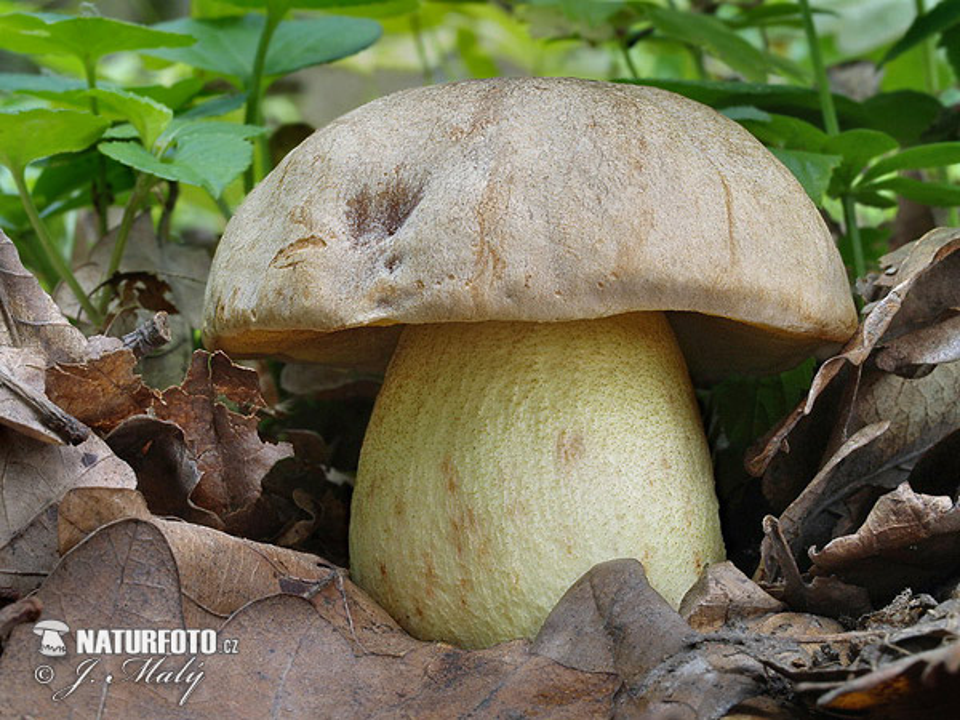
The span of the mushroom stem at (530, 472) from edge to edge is 6.1 cm.
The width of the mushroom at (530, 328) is 9.2 cm.
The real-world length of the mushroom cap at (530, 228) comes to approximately 9.2 cm.
